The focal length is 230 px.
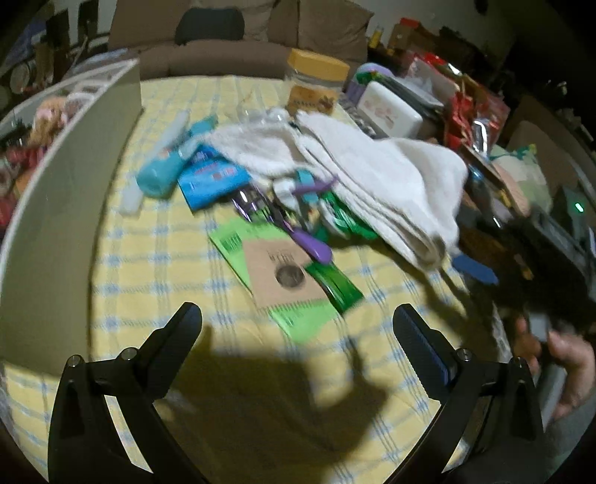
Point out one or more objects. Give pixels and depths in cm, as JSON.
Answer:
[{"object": "yellow-lidded jar", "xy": [316, 85], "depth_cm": 29.5}, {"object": "yellow checked tablecloth", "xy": [149, 260], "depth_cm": 16.2}, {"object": "white towel", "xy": [371, 168], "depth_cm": 24.8}, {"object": "blue packet", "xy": [208, 175], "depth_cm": 21.3}, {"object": "white box", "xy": [391, 108], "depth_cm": 36.3}, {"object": "teal tube", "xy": [161, 175], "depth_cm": 18.2}]

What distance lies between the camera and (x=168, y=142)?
0.238 m

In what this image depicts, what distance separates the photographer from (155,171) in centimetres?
17.8

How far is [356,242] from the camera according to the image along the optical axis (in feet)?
0.750

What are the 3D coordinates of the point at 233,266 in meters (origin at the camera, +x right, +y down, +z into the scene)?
(-0.049, 0.020, 0.176)

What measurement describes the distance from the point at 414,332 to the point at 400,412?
0.399ft

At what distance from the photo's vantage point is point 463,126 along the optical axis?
0.286m

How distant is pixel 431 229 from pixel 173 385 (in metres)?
0.250

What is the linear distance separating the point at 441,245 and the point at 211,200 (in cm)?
22.5

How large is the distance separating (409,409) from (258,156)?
0.288 meters

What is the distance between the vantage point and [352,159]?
0.798ft

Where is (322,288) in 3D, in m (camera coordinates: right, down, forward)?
(0.021, 0.039, 0.184)

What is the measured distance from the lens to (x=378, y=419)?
0.428 feet

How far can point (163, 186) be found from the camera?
0.614ft

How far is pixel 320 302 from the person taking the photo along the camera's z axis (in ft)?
0.588

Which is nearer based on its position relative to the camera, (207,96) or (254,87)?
(207,96)

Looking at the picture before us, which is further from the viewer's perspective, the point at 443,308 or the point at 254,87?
the point at 254,87

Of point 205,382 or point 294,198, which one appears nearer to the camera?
point 205,382
